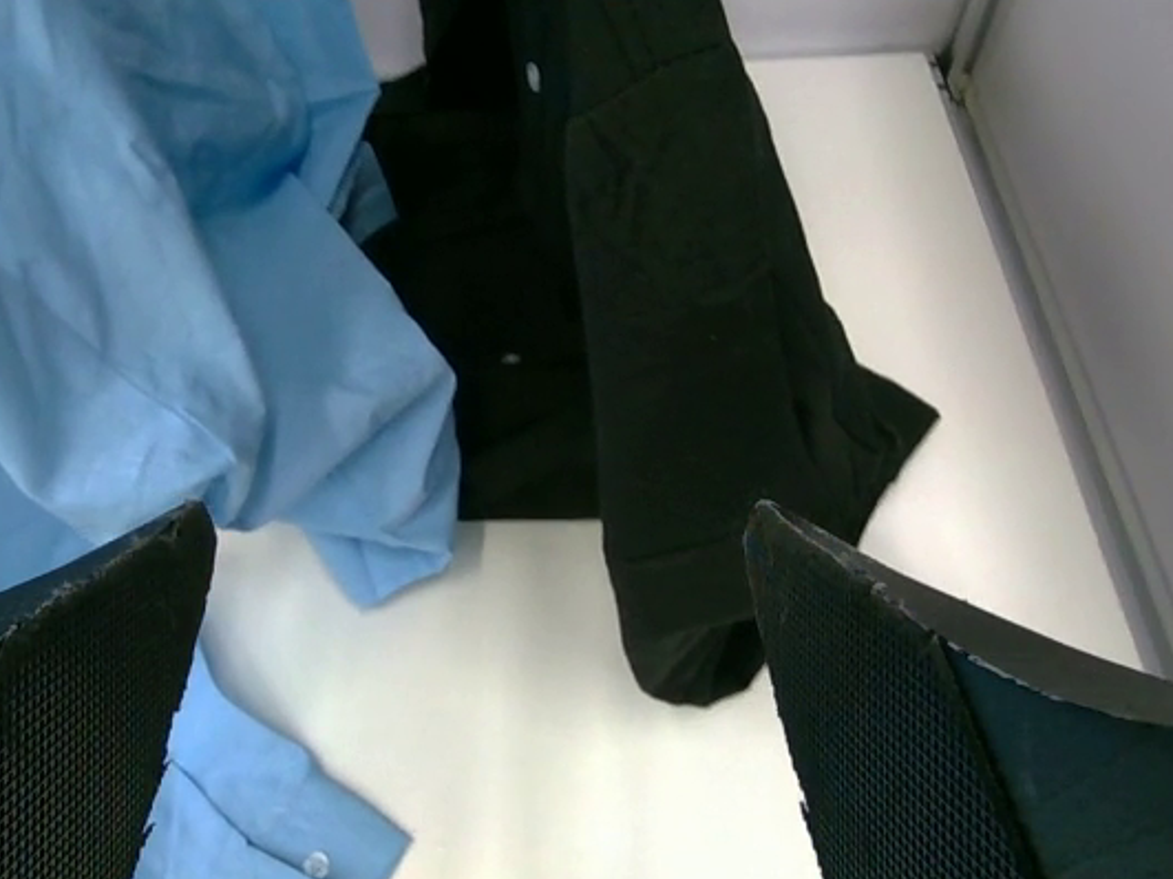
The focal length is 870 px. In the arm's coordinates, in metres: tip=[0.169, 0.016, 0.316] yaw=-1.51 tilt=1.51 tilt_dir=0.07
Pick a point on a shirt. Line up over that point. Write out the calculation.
Shirt: at (87, 301)
Going straight down, the gripper lands at: (558, 838)
Error right in the picture ≈ -0.140 m
Error up in the picture ≈ 0.124 m
Picture right, in the arm's axes = (cos(yaw), sin(yaw)) = (cos(-1.51), sin(-1.51)) = (0.061, -0.998)
Picture up, in the arm's axes = (-sin(yaw), cos(yaw)) = (0.998, 0.061)
Move = error right × picture right + error up × picture up = -0.140 × (0.061, -0.998) + 0.124 × (0.998, 0.061) = (0.115, 0.147) m
Target = tip + move = (0.169, 0.016) + (0.115, 0.147) = (0.284, 0.163) m
Length of the move = √(0.115² + 0.147²) = 0.187 m
Lined up before moving (within 0.02 m)? 0.187 ≥ 0.02, so no
